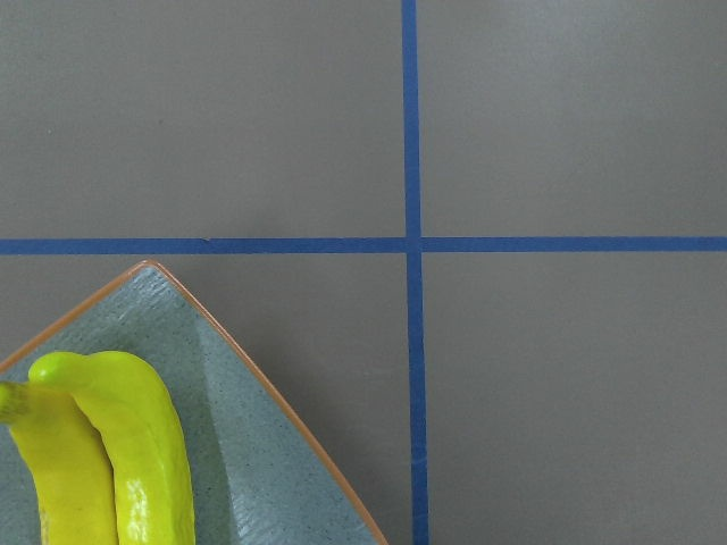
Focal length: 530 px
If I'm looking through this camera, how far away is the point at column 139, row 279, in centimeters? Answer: 27.2 centimeters
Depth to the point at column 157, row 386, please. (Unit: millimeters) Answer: 265 millimeters
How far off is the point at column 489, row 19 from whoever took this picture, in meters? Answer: 0.366 meters
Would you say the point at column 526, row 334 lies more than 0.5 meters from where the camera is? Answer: no
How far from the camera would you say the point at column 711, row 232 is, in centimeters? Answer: 36.0 centimeters
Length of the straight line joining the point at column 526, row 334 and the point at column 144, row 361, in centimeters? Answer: 23.2 centimeters
